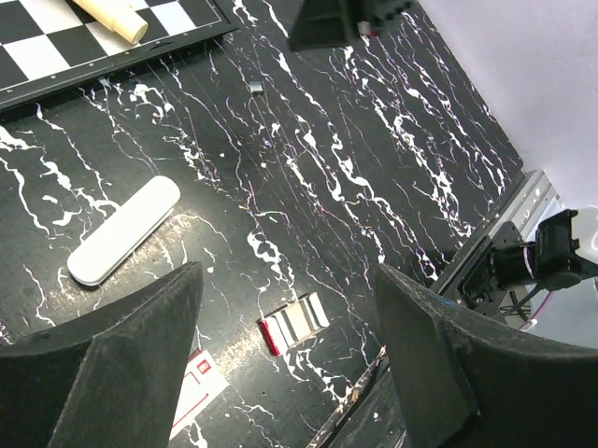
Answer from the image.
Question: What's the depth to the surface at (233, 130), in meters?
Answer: roughly 0.412 m

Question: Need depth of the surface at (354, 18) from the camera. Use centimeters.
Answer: roughly 28.4 cm

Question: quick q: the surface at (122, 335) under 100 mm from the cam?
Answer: yep

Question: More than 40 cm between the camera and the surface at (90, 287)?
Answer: nope

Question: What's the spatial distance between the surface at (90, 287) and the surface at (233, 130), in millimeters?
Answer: roughly 218 mm

